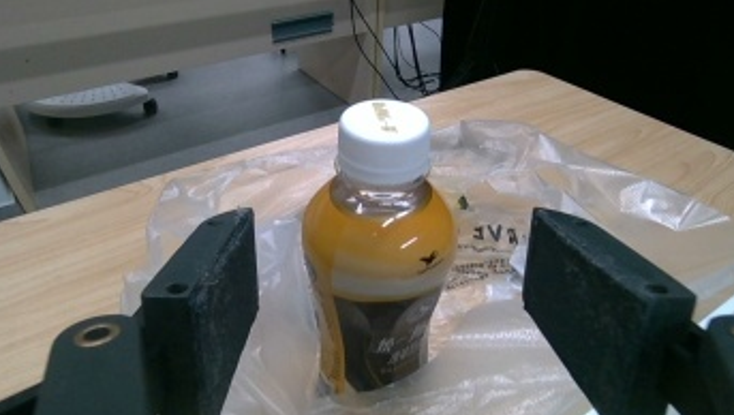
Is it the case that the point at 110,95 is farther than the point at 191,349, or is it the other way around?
the point at 110,95

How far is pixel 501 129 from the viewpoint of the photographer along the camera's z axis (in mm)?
310

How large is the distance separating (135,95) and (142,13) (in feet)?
1.826

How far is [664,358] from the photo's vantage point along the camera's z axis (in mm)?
71

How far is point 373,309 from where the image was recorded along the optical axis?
0.539ft

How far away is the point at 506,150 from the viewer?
0.305 meters

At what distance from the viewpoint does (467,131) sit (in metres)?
0.306

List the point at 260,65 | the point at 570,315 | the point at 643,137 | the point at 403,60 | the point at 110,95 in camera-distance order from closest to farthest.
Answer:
the point at 570,315 → the point at 643,137 → the point at 110,95 → the point at 403,60 → the point at 260,65

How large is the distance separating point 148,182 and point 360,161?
31.7 cm

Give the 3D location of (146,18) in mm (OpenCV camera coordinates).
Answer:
(-572, -492, 1179)

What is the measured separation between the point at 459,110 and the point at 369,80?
1.224 meters

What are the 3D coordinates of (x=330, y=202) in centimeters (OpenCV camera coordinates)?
(-1.3, -0.2, 16.2)

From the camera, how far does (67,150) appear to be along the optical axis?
151.7cm

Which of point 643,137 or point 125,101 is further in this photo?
point 125,101

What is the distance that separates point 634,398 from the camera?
73mm

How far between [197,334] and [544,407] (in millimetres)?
129

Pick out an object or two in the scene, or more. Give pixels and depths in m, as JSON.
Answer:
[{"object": "bottle", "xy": [381, 247], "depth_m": 0.154}]

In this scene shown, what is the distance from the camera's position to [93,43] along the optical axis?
1.142m
